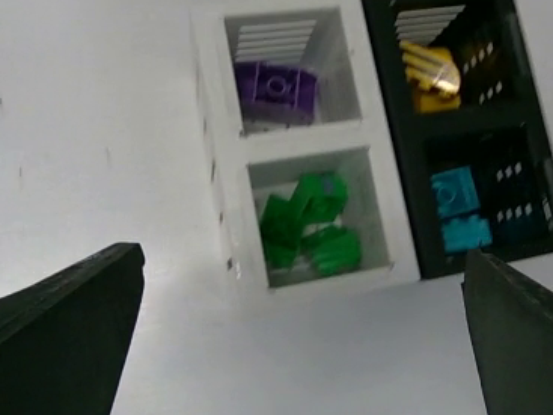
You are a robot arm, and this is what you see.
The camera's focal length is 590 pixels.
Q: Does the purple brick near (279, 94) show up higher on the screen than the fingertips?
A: Yes.
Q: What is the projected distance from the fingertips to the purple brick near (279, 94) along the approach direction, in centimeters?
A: 24.1 cm.
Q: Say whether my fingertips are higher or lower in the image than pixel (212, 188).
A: Lower.
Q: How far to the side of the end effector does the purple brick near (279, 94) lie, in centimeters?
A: 2.8 cm to the left.
